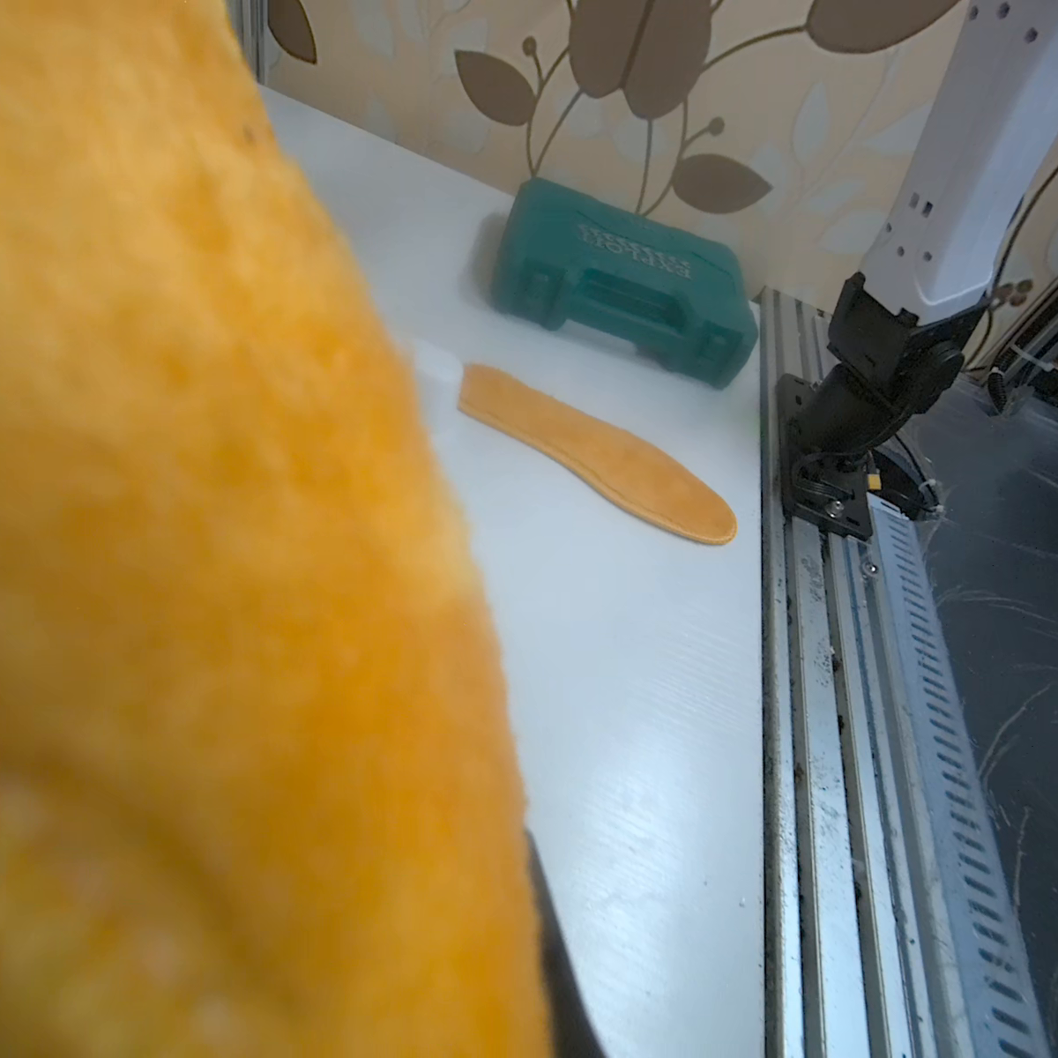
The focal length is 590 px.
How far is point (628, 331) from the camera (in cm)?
52.8
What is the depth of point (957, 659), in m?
0.40
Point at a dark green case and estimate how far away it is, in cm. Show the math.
Pixel: (594, 266)
Endpoints: (503, 238), (756, 330)
Span in pixels = √((756 − 503)² + (330 − 238)²) = 269 px
True span ≈ 23.6 cm
Depth = focal length × true span ÷ span in pixels = 590 × 23.6 ÷ 269 = 51.8 cm
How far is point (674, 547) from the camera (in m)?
0.40
